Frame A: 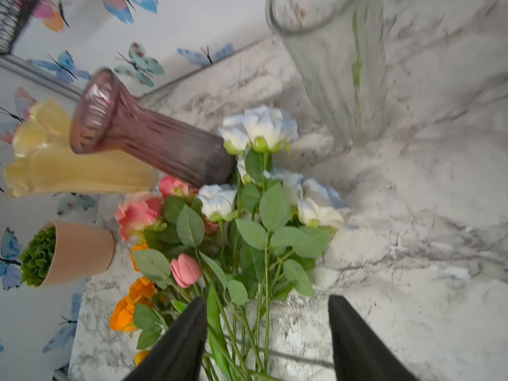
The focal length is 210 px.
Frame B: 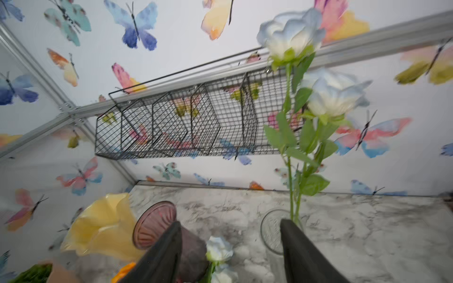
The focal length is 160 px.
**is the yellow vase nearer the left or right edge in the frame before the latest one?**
Left.

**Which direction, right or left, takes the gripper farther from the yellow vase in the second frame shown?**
Right.

